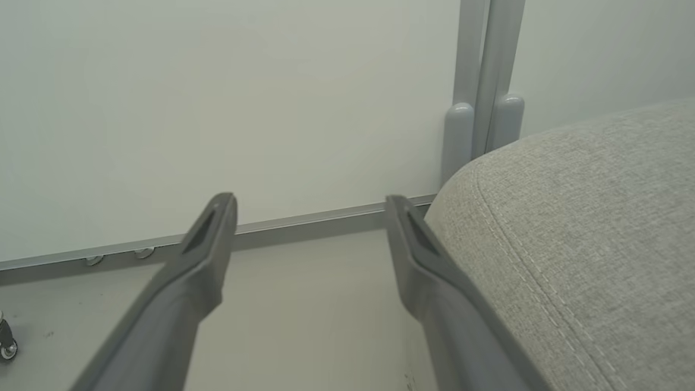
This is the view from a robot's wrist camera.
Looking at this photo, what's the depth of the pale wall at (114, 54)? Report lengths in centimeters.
Roughly 41.9 centimeters from the viewpoint.
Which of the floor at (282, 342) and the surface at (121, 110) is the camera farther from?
The floor at (282, 342) is farther.
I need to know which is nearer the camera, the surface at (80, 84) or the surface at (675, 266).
The surface at (675, 266).
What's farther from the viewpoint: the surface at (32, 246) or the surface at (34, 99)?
The surface at (32, 246) is farther.
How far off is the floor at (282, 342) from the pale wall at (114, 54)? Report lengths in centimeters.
~45.6 centimeters
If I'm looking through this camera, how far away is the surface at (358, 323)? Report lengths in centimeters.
The camera is 55.6 centimeters from the surface at (358, 323).
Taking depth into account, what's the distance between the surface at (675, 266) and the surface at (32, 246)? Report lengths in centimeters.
About 81.2 centimeters apart.
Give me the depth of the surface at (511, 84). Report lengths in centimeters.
Depth: 56.0 centimeters.
